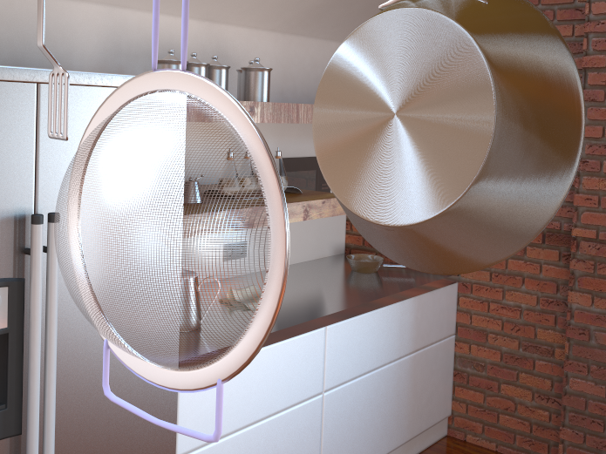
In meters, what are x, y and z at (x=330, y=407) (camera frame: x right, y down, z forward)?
(0.11, 0.73, 3.24)

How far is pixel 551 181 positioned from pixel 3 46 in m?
2.55

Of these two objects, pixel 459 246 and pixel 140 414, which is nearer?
pixel 459 246

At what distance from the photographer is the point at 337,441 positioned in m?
3.32

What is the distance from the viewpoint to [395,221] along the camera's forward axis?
45cm

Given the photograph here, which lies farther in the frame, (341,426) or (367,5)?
(367,5)

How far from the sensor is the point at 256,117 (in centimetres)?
273

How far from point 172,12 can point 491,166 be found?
298cm

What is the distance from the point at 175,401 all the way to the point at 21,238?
814mm

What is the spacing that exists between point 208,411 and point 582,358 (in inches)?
72.7

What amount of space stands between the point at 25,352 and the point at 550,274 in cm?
259

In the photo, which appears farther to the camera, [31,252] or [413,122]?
[31,252]

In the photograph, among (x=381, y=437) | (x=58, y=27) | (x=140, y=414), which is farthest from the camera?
(x=381, y=437)

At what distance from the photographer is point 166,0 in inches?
121

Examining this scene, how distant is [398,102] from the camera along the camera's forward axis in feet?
1.46

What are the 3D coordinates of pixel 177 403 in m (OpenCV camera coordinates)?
(-0.40, 0.56, 2.52)

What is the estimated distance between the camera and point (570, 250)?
356cm

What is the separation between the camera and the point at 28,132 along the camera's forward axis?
1.94m

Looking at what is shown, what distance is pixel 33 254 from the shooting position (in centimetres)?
195

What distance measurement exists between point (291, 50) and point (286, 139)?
1.52ft

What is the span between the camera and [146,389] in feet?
7.86

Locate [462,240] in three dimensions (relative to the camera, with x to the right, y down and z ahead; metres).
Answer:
(0.09, 0.01, 0.46)

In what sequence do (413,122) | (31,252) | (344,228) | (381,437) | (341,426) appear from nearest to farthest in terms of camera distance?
(413,122) < (31,252) < (341,426) < (381,437) < (344,228)
